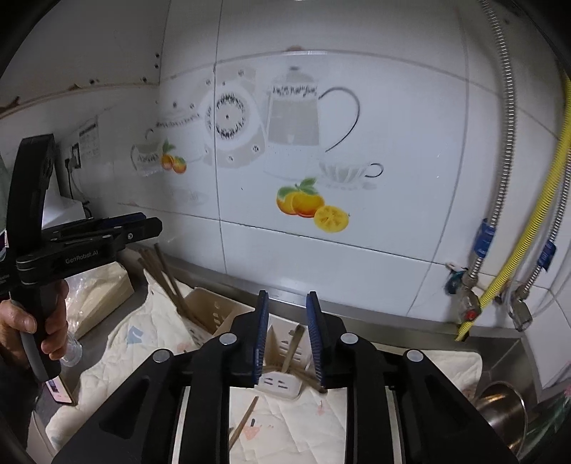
[request] Tell me the distance from the camera to the spot at (178, 128). Give it in centimeters. A rough figure will do.
[reply] approximately 29 cm
[request] Camera distance of the spot at (466, 171)? Give it in centimeters. A rough figure will do.
[reply] approximately 19 cm
[request] What's the range from the camera to the spot at (406, 155)? Give it in centimeters. A rough figure will do.
[reply] approximately 21 cm
[request] The spot at (315, 193) is how far from the camera? Give it in centimeters. A rough figure will do.
[reply] approximately 27 cm
[request] Camera-to-spot at (317, 326) range? Give it in centimeters. A rough figure will do.
[reply] approximately 9 cm
